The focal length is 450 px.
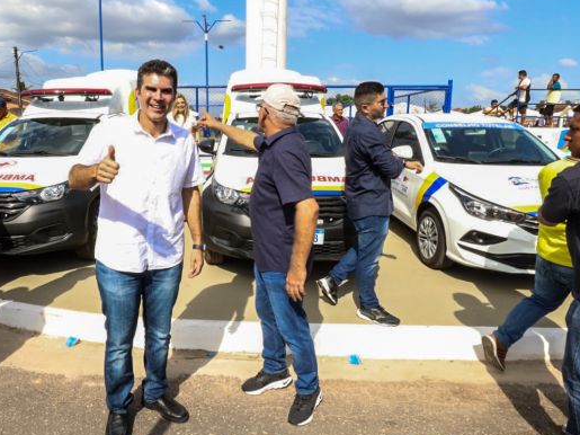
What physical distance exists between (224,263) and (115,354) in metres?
2.61

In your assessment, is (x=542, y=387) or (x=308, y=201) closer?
(x=308, y=201)

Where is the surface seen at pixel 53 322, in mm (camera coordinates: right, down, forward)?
(-1858, 830, 3385)

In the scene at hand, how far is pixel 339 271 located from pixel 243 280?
1.11m

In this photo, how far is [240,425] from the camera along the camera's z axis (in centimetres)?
258

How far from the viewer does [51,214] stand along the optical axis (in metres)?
4.07

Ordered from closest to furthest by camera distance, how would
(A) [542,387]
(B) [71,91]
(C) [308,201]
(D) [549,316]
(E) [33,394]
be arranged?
(C) [308,201]
(E) [33,394]
(A) [542,387]
(D) [549,316]
(B) [71,91]

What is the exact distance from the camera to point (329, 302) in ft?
12.8

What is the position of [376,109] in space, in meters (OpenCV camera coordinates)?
(0.65, -0.83, 3.55)

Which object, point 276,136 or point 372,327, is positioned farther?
point 372,327

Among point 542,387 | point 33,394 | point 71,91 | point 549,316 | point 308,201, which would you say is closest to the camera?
point 308,201

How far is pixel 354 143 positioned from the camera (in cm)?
350

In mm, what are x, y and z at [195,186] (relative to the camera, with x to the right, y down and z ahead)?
(-558, -182, 2594)

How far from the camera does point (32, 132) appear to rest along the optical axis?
5.29 metres

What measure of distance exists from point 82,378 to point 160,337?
0.82m

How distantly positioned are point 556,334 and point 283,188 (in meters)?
2.48

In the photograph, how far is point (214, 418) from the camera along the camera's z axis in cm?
262

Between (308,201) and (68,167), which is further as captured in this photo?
(68,167)

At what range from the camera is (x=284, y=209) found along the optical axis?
95.7 inches

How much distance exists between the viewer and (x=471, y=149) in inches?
215

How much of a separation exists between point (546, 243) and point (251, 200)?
177 centimetres

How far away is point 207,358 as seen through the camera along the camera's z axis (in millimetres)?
3257

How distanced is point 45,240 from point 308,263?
285 cm
